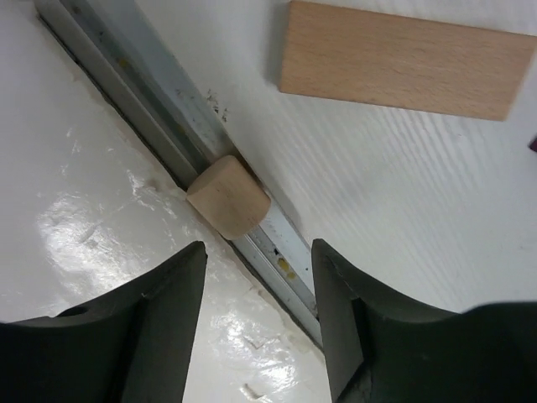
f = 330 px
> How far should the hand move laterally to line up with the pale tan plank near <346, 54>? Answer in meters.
right 0.03
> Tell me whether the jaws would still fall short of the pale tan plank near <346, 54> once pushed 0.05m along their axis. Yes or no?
No
